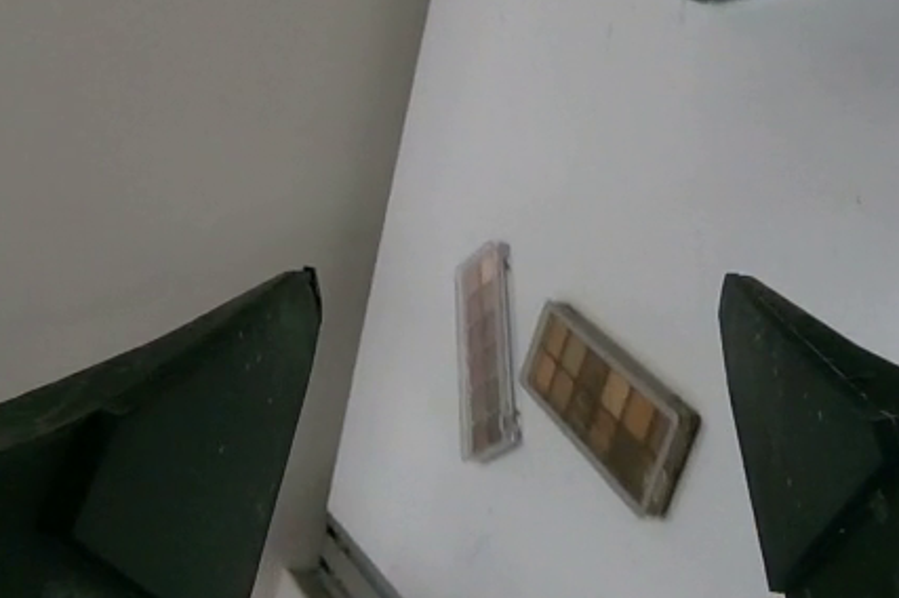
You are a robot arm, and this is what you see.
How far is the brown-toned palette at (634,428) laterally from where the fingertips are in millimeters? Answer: right by 46
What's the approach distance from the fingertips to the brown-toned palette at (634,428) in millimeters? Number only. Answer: 79
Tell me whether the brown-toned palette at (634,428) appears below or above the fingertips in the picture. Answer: below
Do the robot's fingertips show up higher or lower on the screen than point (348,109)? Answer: lower
